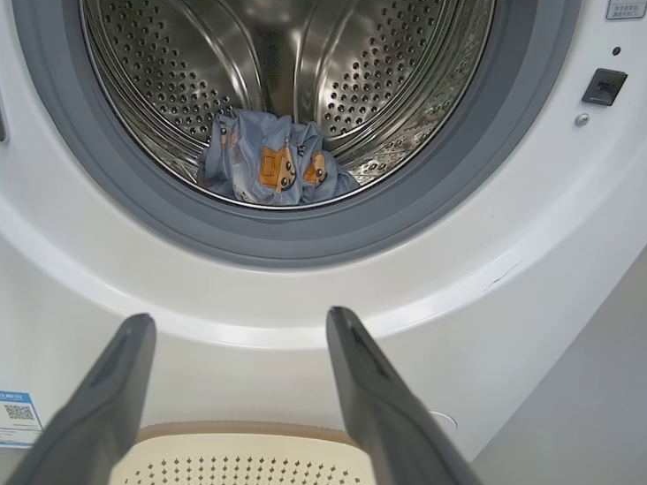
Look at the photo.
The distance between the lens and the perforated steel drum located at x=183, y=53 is 53.9 centimeters.
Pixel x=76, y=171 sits 26.4 centimeters from the camera.
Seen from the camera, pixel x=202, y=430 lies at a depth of 38.5 centimeters.
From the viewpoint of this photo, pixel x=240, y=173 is 43.1 centimeters away.
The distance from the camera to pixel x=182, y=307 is 35.0 centimeters.
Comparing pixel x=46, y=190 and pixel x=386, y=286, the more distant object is pixel x=386, y=286.
